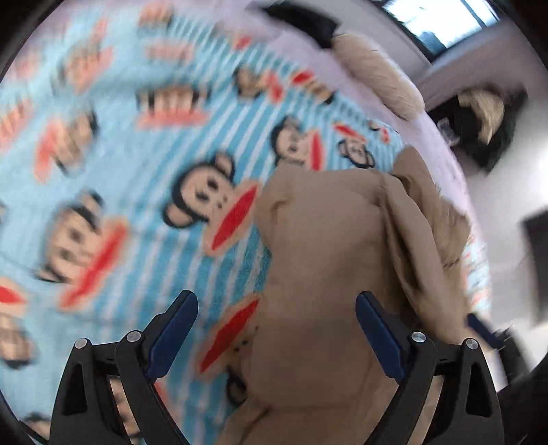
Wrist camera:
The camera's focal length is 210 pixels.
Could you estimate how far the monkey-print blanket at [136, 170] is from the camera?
4.8 inches

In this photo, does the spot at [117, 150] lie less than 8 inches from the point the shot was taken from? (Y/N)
Y

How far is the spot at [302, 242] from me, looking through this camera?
5.3 inches

